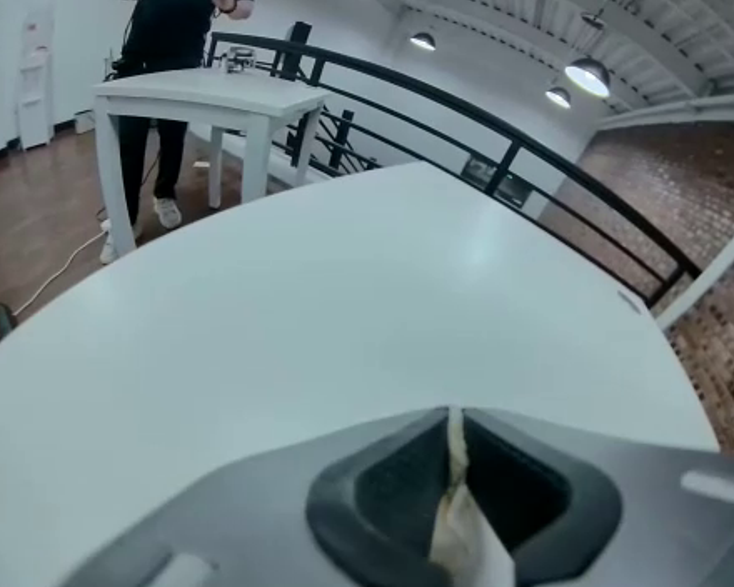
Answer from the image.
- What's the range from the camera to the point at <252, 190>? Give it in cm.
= 63
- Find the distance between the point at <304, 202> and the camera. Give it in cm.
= 22
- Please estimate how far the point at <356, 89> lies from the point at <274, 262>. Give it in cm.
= 655
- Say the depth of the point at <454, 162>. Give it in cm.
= 466
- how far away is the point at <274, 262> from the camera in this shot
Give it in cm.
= 16
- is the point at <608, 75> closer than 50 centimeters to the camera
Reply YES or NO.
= NO
